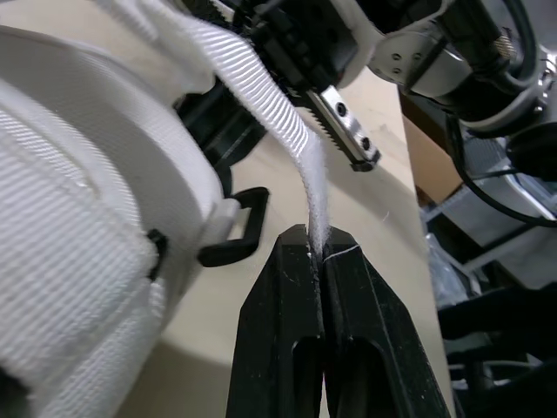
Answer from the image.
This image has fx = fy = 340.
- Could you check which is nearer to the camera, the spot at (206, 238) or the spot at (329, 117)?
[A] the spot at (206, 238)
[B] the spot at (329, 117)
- A
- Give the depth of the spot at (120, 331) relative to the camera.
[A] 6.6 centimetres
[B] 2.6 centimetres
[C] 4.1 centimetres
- A
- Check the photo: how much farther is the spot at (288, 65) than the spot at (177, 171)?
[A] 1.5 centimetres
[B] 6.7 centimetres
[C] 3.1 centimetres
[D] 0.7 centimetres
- C
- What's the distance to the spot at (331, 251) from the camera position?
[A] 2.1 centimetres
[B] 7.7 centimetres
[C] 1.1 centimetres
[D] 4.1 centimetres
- B
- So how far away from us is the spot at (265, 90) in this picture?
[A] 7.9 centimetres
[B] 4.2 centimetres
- A
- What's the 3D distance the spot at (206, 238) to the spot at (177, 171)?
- 2.0 centimetres
